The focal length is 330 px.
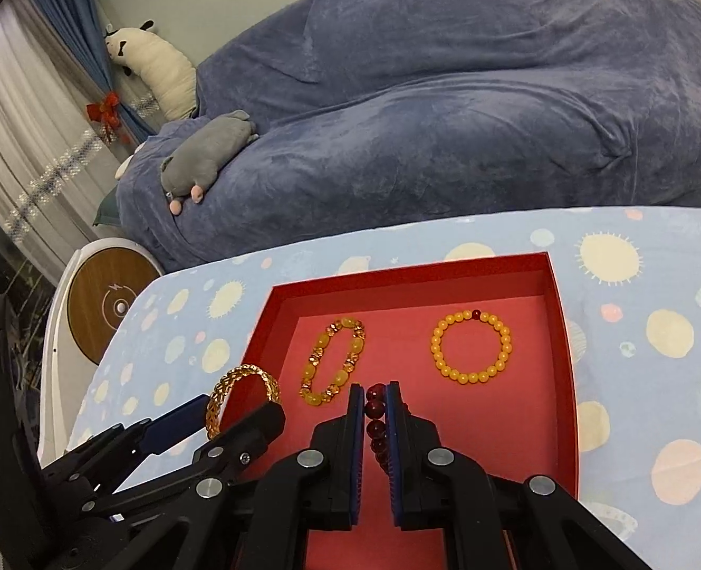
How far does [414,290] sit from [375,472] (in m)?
0.146

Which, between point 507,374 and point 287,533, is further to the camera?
point 507,374

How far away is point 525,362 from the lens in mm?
204

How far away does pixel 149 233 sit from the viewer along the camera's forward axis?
1098mm

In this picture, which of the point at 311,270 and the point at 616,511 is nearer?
the point at 616,511

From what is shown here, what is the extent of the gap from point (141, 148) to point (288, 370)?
1.390 m

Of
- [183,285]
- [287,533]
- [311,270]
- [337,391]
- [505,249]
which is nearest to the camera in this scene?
[287,533]

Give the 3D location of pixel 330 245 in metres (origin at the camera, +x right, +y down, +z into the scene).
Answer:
(-0.024, -0.049, 0.403)

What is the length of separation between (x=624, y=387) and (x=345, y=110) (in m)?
1.062

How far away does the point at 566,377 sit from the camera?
0.494 ft

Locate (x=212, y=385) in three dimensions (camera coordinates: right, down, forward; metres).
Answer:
(-0.154, 0.107, 0.328)

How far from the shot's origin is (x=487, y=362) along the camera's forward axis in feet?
0.717

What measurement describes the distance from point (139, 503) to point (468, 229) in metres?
0.341

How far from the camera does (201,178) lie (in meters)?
0.977

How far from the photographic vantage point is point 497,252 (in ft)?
0.938

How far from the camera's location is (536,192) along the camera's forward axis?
2.142 ft

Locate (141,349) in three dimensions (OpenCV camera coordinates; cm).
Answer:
(-35.3, 9.8, 45.9)

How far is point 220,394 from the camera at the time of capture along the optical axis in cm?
18.4

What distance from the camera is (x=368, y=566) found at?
6.02 inches

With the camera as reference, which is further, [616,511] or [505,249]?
[505,249]

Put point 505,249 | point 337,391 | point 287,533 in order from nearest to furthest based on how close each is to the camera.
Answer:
point 287,533 < point 337,391 < point 505,249

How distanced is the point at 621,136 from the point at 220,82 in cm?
154.2

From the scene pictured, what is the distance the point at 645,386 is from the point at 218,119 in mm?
1426
